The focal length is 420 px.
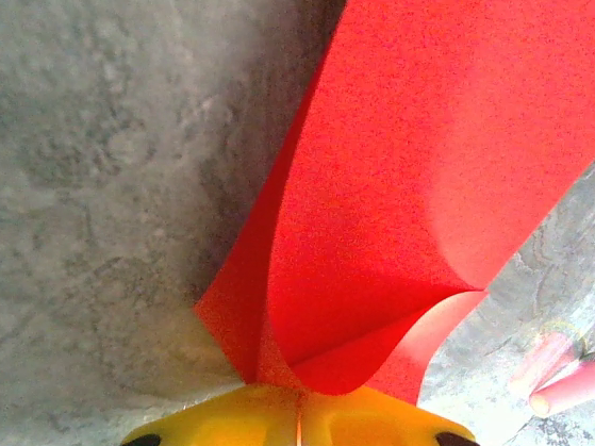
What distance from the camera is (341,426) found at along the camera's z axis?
0.07 m

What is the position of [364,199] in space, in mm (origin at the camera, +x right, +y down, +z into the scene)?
(11, -4, 67)

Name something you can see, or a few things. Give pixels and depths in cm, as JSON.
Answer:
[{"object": "red paper", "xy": [400, 192], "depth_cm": 7.1}]

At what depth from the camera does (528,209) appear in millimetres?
104

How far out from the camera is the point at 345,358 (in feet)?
0.29

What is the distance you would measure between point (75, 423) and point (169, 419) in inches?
0.55

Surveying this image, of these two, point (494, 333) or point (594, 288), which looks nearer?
point (494, 333)

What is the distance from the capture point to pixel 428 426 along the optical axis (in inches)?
2.52

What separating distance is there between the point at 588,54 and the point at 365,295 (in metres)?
0.06

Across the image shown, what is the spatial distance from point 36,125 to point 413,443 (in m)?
0.06

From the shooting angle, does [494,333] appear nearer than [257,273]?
No

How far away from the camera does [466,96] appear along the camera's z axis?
0.07 meters

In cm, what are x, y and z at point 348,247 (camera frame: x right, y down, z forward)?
(0.9, 0.4, 7.3)

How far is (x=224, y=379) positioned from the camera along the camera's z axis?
0.07 metres

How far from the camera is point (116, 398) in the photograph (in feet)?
0.20

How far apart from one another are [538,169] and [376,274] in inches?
1.78

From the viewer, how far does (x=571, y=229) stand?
15.4cm

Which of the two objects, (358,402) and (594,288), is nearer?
(358,402)
